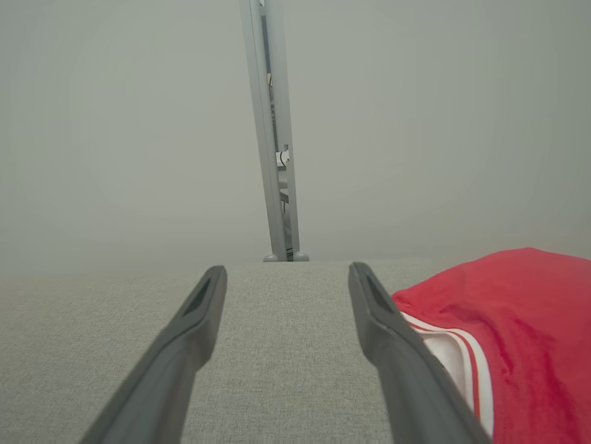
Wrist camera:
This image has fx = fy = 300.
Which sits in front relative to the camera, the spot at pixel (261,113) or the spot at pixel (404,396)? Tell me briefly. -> The spot at pixel (404,396), it seems.
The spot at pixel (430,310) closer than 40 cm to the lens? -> yes
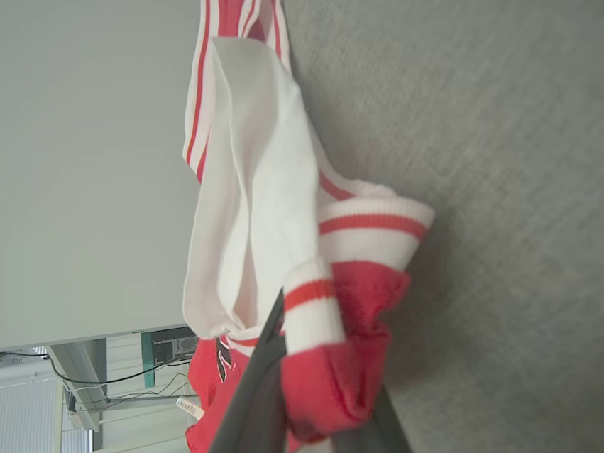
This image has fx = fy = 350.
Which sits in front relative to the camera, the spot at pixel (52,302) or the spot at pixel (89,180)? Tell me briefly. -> The spot at pixel (89,180), it seems.
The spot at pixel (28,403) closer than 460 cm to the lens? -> yes
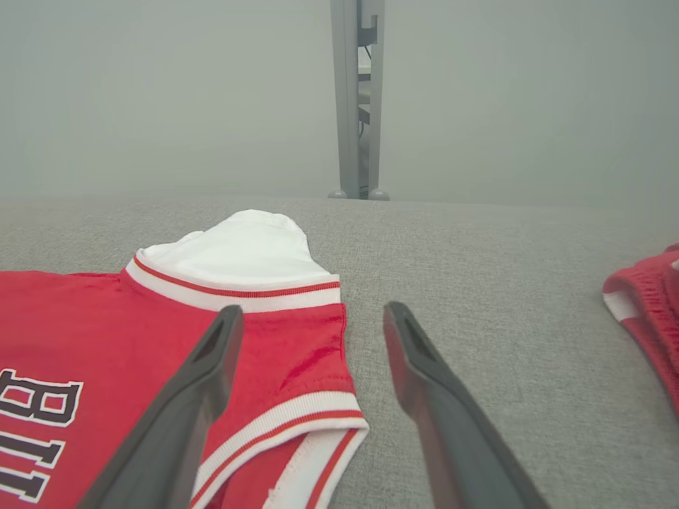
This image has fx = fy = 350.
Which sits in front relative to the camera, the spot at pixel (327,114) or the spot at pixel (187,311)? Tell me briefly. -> The spot at pixel (187,311), it seems.
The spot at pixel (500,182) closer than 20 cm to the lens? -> no
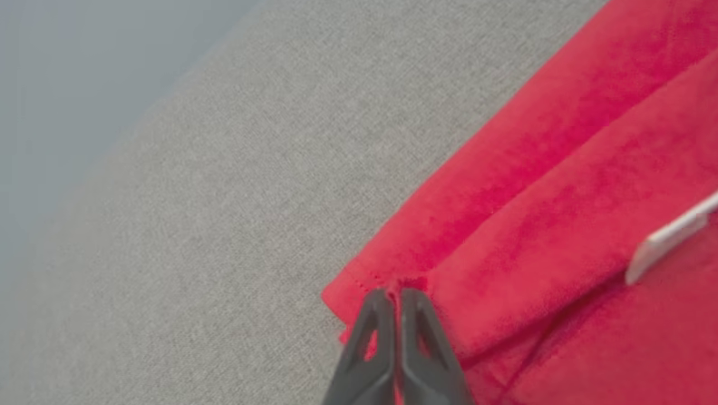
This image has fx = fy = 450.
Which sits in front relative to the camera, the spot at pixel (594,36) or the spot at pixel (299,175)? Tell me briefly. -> The spot at pixel (594,36), it seems.
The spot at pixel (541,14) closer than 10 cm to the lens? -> no
